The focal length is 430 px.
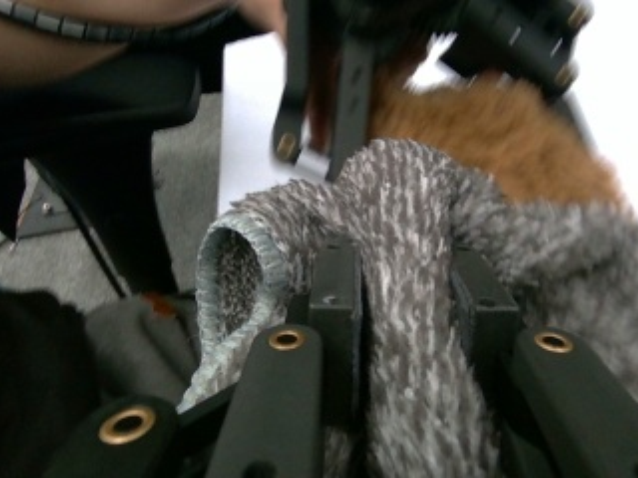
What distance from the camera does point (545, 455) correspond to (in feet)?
0.188

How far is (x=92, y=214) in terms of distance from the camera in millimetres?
453

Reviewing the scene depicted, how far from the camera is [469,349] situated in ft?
0.240

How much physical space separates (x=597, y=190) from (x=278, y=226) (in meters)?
0.096

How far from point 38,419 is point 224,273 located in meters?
0.202

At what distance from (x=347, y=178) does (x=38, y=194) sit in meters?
1.538

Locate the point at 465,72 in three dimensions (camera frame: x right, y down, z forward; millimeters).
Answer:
(58, -66, 168)

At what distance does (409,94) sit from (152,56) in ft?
1.002

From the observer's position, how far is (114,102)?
0.345 m

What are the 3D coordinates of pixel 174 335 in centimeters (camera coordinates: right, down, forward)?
(-11.6, 7.9, 36.1)

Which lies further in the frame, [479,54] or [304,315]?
[479,54]

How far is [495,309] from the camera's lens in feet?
0.231

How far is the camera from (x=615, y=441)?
0.156 ft

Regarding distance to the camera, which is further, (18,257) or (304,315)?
(18,257)

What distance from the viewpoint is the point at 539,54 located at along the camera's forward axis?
0.487ft

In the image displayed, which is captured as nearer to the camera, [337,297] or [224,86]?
[337,297]

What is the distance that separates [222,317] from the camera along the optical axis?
12.9cm

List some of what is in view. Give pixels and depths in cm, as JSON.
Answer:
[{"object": "grey knitted garment", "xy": [407, 299], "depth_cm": 8.1}]
